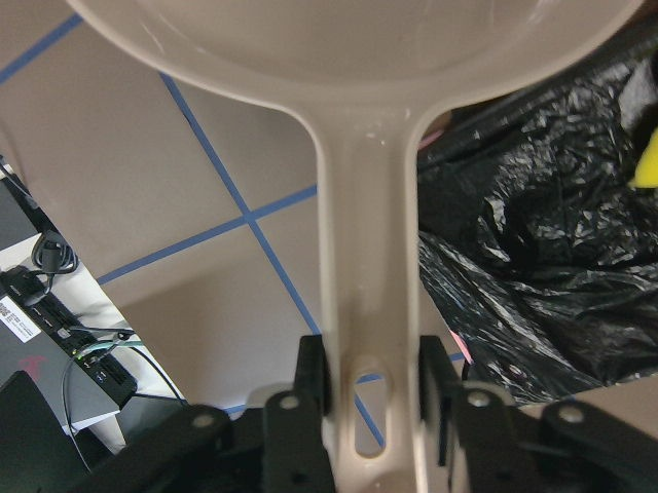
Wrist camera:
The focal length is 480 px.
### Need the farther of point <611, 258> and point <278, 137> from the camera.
Looks like point <278, 137>.

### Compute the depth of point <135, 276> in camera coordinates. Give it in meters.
It's about 0.587 m away.

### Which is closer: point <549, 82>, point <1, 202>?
Should be point <549, 82>.

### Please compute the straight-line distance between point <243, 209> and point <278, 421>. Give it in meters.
Somewhere around 0.426 m.

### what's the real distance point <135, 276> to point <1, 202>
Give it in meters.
My estimate is 0.231 m.

